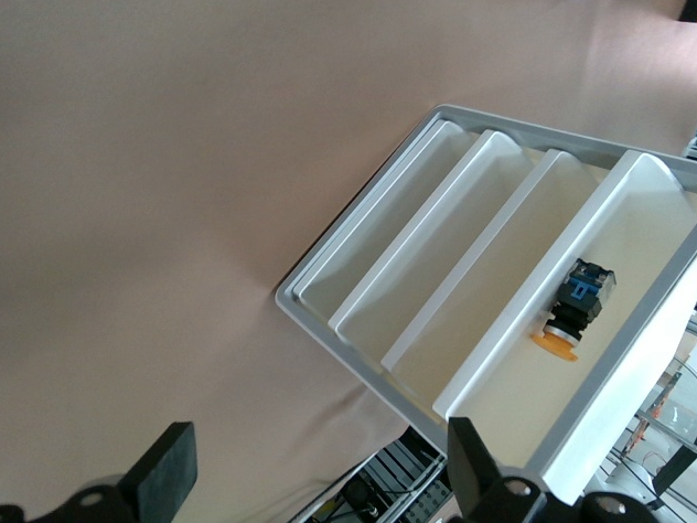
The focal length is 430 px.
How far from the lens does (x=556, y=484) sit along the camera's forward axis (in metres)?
0.32

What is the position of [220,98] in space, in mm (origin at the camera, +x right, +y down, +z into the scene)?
(-97, -123, 324)

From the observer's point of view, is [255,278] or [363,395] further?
[363,395]

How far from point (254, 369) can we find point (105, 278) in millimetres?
204

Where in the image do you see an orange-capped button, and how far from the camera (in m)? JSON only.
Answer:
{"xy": [574, 312], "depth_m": 0.315}

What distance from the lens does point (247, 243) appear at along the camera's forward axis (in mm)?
400

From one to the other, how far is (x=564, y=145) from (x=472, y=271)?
0.14 metres

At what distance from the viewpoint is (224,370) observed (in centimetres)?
45.3

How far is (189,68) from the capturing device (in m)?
0.30

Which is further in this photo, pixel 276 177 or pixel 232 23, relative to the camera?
pixel 276 177

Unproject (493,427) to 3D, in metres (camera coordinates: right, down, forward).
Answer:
(0.108, 0.124, 0.315)

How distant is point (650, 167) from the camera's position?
0.32 m

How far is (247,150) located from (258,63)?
6.8 cm

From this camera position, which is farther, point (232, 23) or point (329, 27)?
point (329, 27)

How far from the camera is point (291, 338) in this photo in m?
0.50

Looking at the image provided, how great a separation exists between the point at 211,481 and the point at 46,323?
0.31m

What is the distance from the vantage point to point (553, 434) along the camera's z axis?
0.942ft

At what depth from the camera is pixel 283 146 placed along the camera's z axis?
379mm
